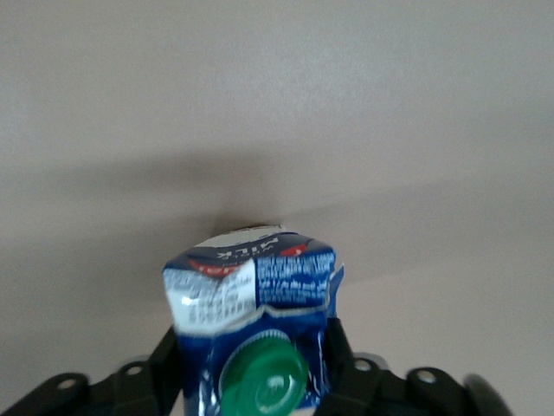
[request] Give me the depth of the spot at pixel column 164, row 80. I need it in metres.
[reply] ~0.266 m
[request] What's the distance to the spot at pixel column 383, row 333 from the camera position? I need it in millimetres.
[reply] ~343 mm
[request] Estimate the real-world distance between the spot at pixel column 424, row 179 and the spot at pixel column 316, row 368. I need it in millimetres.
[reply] ~228 mm
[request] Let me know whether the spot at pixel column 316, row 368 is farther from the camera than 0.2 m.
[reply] no
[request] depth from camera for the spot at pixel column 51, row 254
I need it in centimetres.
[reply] ~29.7 cm
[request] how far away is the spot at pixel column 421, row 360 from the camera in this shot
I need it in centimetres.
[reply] ~35.5 cm
